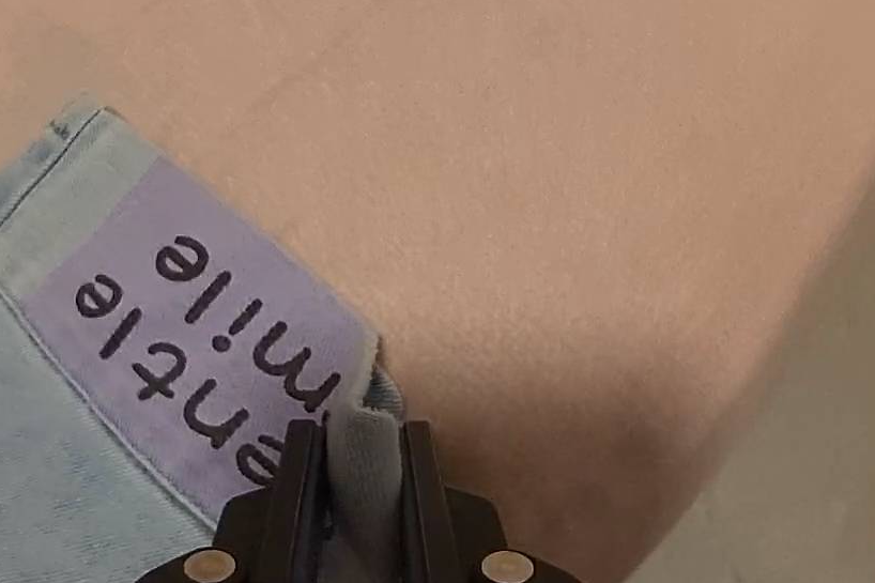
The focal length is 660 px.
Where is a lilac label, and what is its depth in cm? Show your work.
Pixel: (184, 320)
Opposite edges: (112, 426), (279, 249)
Apparent size = √((279 − 112)² + (426 − 249)²) = 243 px
Actual size ≈ 4.8 cm
Depth = focal length × actual size / apparent size = 660 × 4.8 / 243 = 13.0 cm
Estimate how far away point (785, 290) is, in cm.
11.8
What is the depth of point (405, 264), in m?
0.128
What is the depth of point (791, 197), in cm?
12.5
